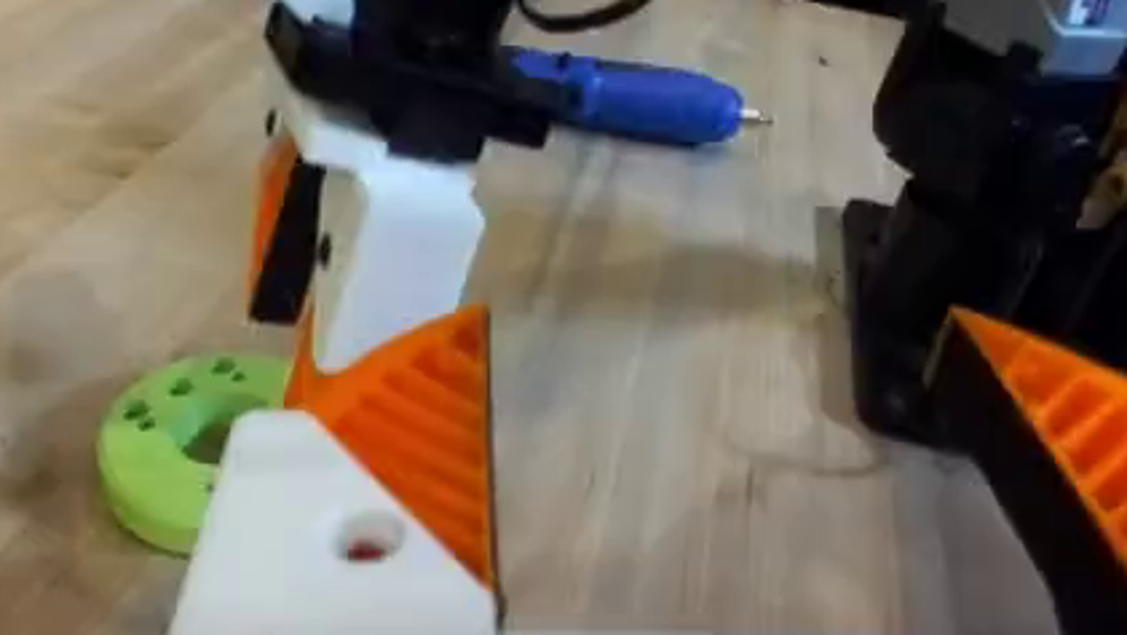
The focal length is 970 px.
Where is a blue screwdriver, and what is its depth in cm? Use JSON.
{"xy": [643, 103], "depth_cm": 61.3}
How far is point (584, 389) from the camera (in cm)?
43.0
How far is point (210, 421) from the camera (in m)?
0.37
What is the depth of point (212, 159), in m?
0.55
